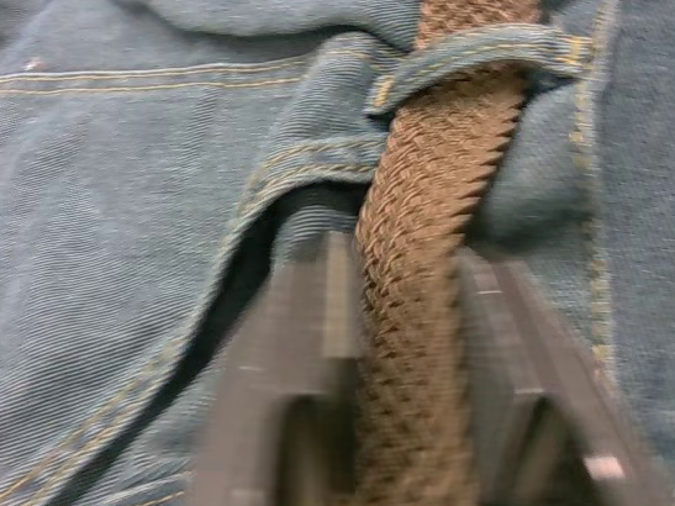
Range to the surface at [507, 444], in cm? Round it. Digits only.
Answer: 6
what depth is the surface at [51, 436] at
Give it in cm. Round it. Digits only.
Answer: 13
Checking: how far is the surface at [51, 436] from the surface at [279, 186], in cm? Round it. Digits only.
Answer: 9
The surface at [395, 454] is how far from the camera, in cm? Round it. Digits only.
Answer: 7
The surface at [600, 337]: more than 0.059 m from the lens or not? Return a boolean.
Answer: True
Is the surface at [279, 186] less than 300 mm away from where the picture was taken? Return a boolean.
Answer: True
